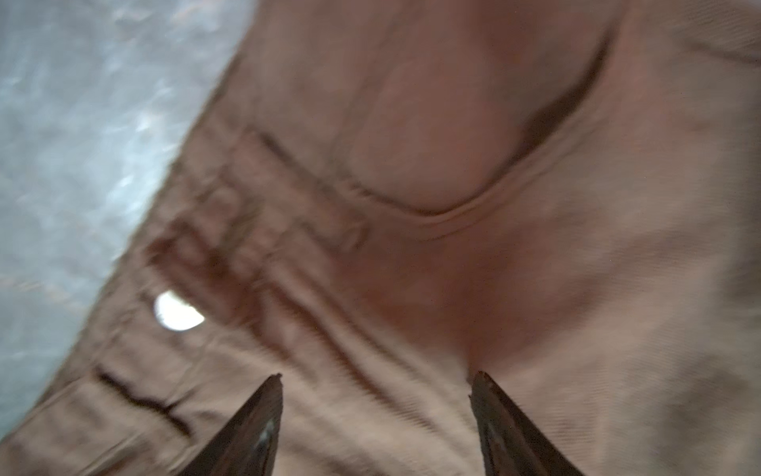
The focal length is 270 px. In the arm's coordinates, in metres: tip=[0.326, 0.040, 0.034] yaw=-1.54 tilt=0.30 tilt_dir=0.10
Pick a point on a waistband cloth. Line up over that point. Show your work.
Waistband cloth: at (411, 268)
Spot straight below the gripper: (376, 349)
Gap right in the picture ≈ 0.015 m
Gap up in the picture ≈ 0.035 m
Picture right, in the arm's axes = (cos(yaw), sin(yaw)) = (cos(-1.54), sin(-1.54)) = (0.031, -1.000)
Picture up, in the arm's axes = (-sin(yaw), cos(yaw)) = (1.000, 0.031)
Move = gap right × picture right + gap up × picture up = 0.015 × (0.031, -1.000) + 0.035 × (1.000, 0.031) = (0.035, -0.014) m
Goal = tip + move = (0.326, 0.040) + (0.035, -0.014) = (0.361, 0.026) m
Length of the move = √(0.035² + (-0.014)²) = 0.038 m
Lined up before the move (within 0.02 m)? 0.038 ≥ 0.02, so no
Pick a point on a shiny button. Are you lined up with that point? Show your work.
Shiny button: at (176, 315)
Spot straight below the gripper: (376, 349)
Gap right in the picture ≈ -0.088 m
Gap up in the picture ≈ 0.014 m
Picture right, in the arm's axes = (cos(yaw), sin(yaw)) = (cos(-1.54), sin(-1.54)) = (0.031, -1.000)
Picture up, in the arm's axes = (-sin(yaw), cos(yaw)) = (1.000, 0.031)
Move = gap right × picture right + gap up × picture up = -0.088 × (0.031, -1.000) + 0.014 × (1.000, 0.031) = (0.011, 0.088) m
Goal = tip + move = (0.326, 0.040) + (0.011, 0.088) = (0.337, 0.128) m
Length of the move = √(0.011² + 0.088²) = 0.089 m
Lined up (within 0.02 m)? 0.089 ≥ 0.02, so no
